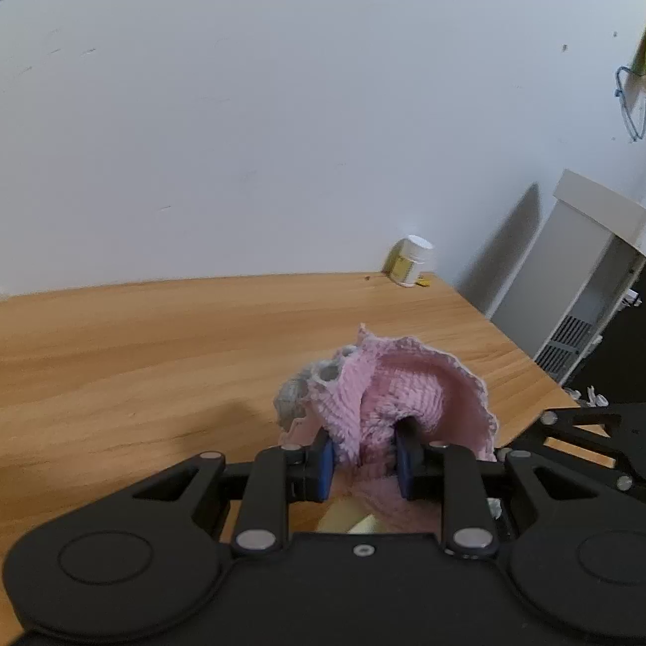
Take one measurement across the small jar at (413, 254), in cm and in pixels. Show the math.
Actual size: about 7.6 cm
Endpoints: (401, 285), (421, 237)
Size in pixels = sqrt((421 - 401)^2 + (285 - 237)^2) = 52 px
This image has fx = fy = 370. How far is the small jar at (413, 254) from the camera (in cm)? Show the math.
Distance = focal length * actual size / size in pixels = 370 * 7.6 / 52 = 54.1 cm
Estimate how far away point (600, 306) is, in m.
0.573
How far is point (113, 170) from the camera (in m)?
0.238
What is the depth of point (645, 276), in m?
1.221
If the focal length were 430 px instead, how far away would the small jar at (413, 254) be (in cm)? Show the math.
Distance = focal length * actual size / size in pixels = 430 * 7.6 / 52 = 62.8 cm
